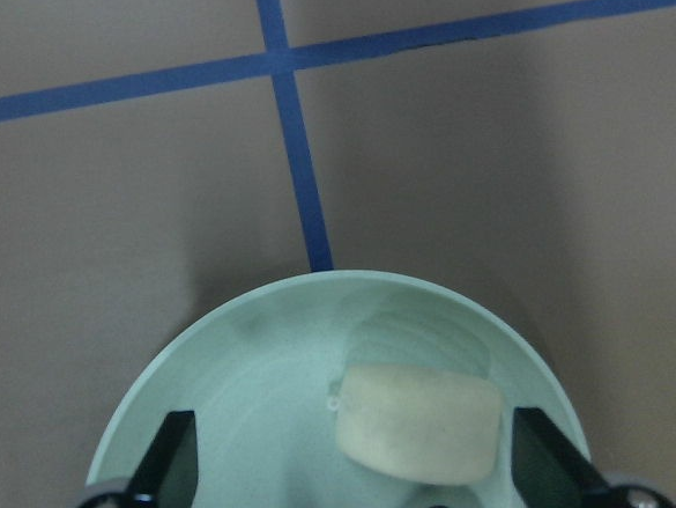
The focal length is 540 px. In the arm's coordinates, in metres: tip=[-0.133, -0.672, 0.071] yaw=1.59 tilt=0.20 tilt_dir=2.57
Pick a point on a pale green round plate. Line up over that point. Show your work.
Pale green round plate: at (258, 366)
Going straight down, the gripper lands at: (323, 377)
Gap right in the image ≈ -0.027 m
Gap up in the image ≈ 0.007 m
Image right, in the arm's axes = (cos(yaw), sin(yaw)) = (cos(1.59), sin(1.59)) = (-0.019, 1.000)
Image up, in the arm's axes = (-sin(yaw), cos(yaw)) = (-1.000, -0.019)
Move = gap right × image right + gap up × image up = -0.027 × (-0.019, 1.000) + 0.007 × (-1.000, -0.019) = (-0.006, -0.027) m
New position = tip + move = (-0.133, -0.672) + (-0.006, -0.027) = (-0.139, -0.699) m
Length of the move = √((-0.006)² + (-0.027)²) = 0.028 m
Lined up already (within 0.02 m)? 0.028 ≥ 0.02, so no
